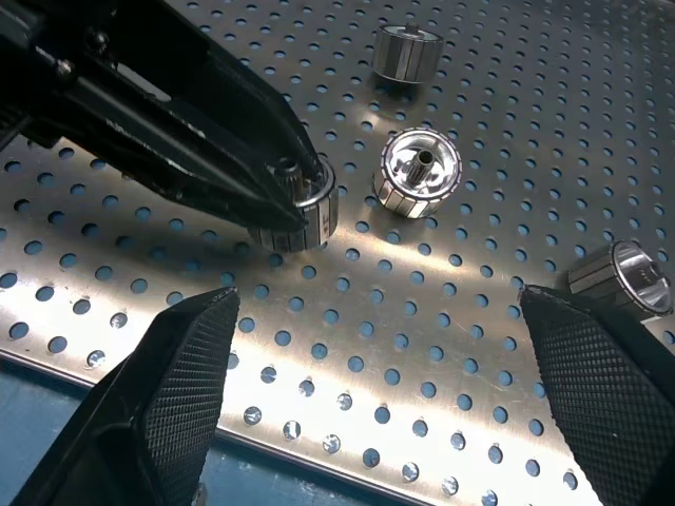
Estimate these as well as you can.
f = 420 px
Query: Tell me if point column 422, row 371 is nearer to the camera than 40 cm.
Result: yep
Query: please estimate depth for point column 640, row 109
[centimeters] Reply in plain English.
Result: I'd estimate 30.5 cm.
Query: what is distance between point column 640, row 109 and point column 479, row 205
[centimeters] Reply in plain English.
Result: They're about 17.8 cm apart.
Query: Report the point-to-point distance between point column 280, row 157 and point column 622, row 86. [centimeters] Reply in plain English.
Result: I'd say 30.0 cm.
Query: Between point column 479, row 205 and point column 374, row 425, what's closest to the camera? Reply in plain English.
Result: Should be point column 374, row 425.
Query: Could you work out the distance between point column 490, row 59 and point column 374, row 425? [centimeters] Reply in plain English.
Result: Somewhere around 26.8 cm.
Query: distance from camera to point column 280, row 157? [centimeters] Reply in plain English.
Result: 16.1 cm from the camera.
Query: distance from camera to point column 490, row 59? [centimeters] Reply in plain English.
Result: Its depth is about 30.3 cm.
